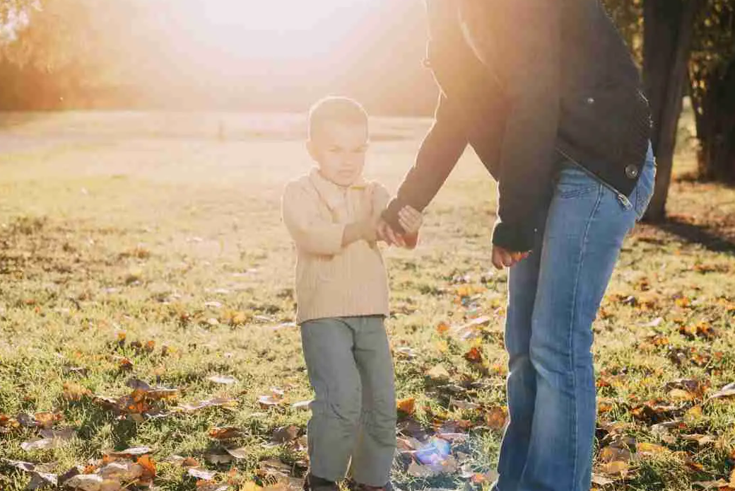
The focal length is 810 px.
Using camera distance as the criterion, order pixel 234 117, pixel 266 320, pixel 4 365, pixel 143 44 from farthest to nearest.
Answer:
pixel 143 44
pixel 234 117
pixel 266 320
pixel 4 365

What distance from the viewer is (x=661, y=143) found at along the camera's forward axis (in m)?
11.7

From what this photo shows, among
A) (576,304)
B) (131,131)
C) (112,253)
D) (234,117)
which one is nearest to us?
(576,304)

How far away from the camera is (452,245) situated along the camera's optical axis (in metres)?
9.88

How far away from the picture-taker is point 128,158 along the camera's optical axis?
24290mm

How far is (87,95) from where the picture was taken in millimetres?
67944

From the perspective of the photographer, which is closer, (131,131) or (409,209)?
(409,209)

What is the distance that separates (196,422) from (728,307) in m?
4.56

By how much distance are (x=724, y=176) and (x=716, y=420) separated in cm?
1554

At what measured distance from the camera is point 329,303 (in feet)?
10.1

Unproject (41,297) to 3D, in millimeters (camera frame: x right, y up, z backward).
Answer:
(-2678, -426, -6641)

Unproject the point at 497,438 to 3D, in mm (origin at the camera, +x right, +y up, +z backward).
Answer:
(625, -932, -3903)

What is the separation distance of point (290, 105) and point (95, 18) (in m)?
54.3

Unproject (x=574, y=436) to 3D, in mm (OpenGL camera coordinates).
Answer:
(683, -629, -2672)

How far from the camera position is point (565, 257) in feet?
8.45

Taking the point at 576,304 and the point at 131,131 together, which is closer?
the point at 576,304

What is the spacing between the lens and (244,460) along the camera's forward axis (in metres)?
3.61

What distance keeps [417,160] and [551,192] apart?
634 mm

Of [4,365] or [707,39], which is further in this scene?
[707,39]

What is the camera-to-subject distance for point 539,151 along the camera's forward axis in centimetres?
240

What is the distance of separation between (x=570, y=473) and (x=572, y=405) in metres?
0.22

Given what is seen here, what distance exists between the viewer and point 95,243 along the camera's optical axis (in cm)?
940

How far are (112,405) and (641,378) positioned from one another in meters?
2.98
